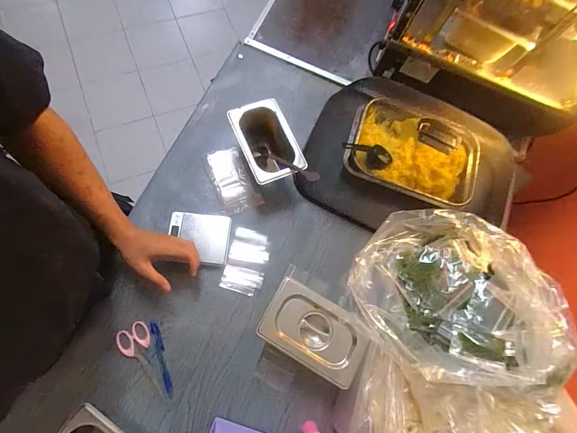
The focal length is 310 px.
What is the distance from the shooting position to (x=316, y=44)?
1.00 metres

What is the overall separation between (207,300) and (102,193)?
285mm

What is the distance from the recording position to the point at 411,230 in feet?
2.00

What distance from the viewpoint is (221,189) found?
0.70 meters

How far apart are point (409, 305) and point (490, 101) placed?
0.56 m

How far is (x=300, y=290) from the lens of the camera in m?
0.57

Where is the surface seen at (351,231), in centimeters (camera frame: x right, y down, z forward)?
(13.7, 3.2, 70.0)

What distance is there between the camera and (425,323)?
21.22 inches

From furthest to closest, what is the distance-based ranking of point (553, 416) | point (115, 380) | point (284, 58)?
point (284, 58) → point (115, 380) → point (553, 416)

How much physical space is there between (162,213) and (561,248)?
1.08 metres

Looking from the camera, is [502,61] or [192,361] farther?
[502,61]

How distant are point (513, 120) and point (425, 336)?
599 mm

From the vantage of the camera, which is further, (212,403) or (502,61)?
(502,61)

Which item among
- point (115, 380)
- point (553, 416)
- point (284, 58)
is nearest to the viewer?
point (553, 416)

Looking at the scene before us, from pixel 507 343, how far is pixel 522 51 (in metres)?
0.59

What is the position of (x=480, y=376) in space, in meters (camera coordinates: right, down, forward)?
(0.259, 0.217, 0.443)

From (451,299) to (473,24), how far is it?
0.57 m

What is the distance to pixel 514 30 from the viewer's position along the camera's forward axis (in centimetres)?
66.6

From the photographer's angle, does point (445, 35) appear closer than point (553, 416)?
No

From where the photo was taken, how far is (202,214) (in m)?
0.67

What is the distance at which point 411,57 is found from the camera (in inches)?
29.61

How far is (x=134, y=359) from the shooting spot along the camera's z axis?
583 mm

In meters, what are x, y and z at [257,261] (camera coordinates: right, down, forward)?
(-0.068, 0.095, 0.669)
